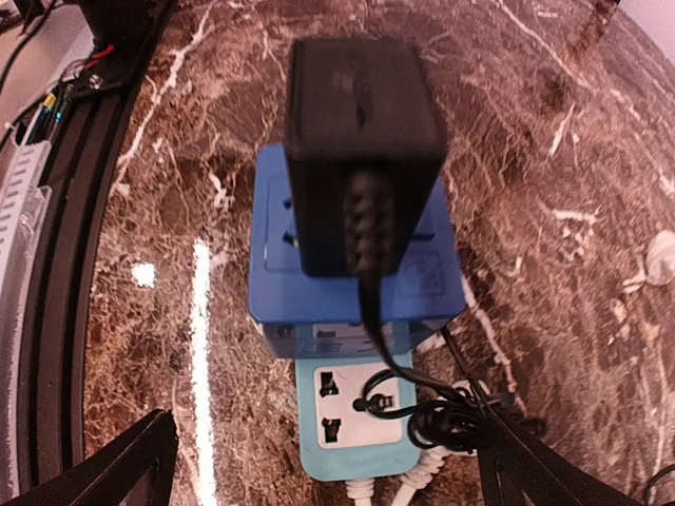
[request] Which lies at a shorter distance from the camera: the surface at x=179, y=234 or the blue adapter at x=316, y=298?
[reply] The blue adapter at x=316, y=298 is nearer.
